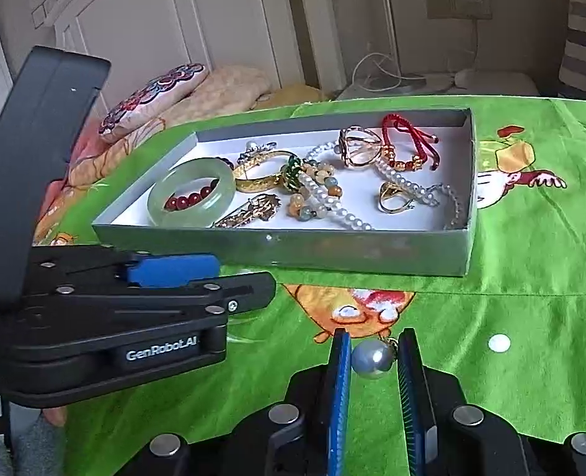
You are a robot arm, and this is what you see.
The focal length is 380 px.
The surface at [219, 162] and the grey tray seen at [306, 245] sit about 148 mm from each other.
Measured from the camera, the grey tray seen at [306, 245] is 208 mm away.
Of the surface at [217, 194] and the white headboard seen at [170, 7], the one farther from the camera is the white headboard seen at [170, 7].
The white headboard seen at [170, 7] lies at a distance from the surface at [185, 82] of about 370 mm.
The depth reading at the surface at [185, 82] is 999 mm.
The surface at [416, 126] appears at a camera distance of 308 mm.
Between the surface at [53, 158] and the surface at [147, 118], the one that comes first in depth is the surface at [53, 158].
